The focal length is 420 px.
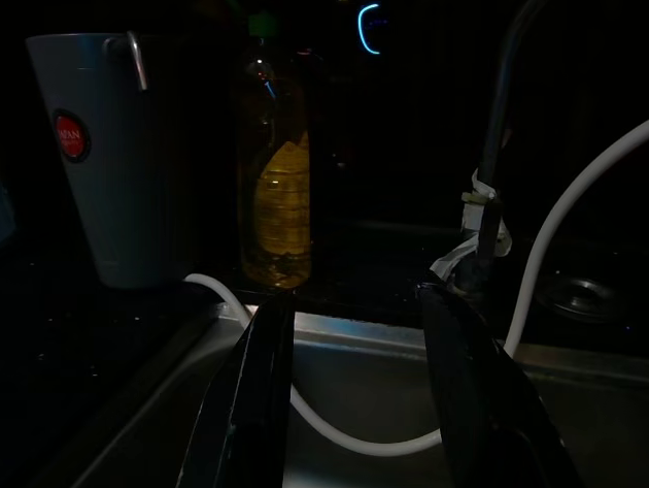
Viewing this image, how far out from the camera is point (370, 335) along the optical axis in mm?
411

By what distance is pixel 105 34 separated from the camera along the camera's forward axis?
34.3cm

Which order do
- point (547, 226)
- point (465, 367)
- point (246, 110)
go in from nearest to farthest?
point (465, 367) < point (547, 226) < point (246, 110)

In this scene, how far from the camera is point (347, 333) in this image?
41.5 cm

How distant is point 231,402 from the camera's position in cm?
6.7

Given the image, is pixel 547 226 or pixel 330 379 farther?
pixel 330 379

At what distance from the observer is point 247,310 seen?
432 millimetres

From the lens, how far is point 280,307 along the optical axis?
0.093 meters

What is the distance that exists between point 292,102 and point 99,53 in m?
0.167

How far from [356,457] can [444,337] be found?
366 millimetres

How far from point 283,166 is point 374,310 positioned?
170mm

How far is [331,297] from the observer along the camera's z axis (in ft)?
1.445

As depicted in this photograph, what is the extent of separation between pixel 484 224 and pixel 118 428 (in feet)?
1.082

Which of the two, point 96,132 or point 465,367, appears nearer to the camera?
point 465,367

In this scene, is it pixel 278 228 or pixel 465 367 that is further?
pixel 278 228

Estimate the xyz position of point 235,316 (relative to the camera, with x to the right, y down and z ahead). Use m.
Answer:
(-0.095, 0.076, 0.444)

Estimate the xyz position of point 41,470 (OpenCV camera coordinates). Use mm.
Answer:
(-174, 140, 259)

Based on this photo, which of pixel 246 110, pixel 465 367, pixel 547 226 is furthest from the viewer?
pixel 246 110

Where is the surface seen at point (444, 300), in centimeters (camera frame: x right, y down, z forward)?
(2.8, 1.3, 9.9)

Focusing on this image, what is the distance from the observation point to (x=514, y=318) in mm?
365

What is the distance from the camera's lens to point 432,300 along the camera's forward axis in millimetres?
104

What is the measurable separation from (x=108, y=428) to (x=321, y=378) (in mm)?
189

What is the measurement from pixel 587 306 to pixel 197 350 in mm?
375
